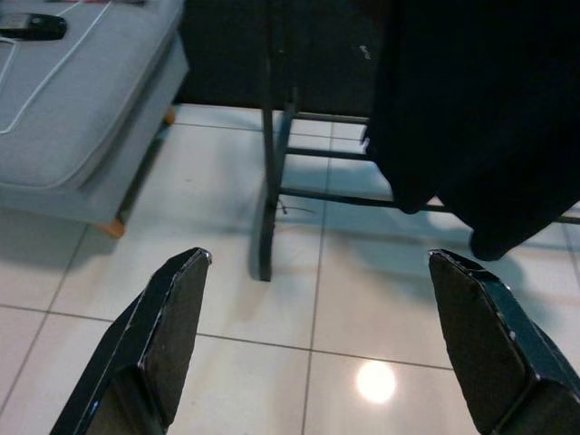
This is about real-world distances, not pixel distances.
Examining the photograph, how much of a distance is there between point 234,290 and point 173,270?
2.492 ft

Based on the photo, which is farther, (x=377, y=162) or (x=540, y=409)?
(x=377, y=162)

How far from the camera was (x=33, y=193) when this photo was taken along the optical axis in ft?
1.878

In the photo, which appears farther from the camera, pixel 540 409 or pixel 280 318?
pixel 280 318

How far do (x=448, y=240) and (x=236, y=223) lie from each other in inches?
20.08

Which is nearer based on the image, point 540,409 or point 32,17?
point 540,409

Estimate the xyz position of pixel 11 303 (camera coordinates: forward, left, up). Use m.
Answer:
(0.825, 0.636, -0.195)

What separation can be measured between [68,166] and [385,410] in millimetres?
700

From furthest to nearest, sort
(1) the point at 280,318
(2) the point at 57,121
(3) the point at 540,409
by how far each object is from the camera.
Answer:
(1) the point at 280,318, (2) the point at 57,121, (3) the point at 540,409

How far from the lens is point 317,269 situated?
84.7cm

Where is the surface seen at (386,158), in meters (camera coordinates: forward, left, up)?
(0.686, -0.171, 0.109)

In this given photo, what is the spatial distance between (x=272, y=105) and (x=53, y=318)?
68.8 centimetres

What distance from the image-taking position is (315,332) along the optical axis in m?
0.778

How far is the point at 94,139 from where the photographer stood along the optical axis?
600mm

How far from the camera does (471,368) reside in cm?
8.4

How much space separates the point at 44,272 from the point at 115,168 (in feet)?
1.166

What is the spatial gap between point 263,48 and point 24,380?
2.621 ft

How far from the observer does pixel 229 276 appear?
84.3 cm

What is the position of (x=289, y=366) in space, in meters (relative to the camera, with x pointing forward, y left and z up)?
(0.744, 0.009, -0.302)

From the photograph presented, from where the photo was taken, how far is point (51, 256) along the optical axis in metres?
0.878

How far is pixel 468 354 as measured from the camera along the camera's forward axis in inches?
3.40

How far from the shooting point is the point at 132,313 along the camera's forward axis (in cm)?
7.7

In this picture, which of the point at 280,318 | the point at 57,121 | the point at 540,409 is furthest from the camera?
the point at 280,318
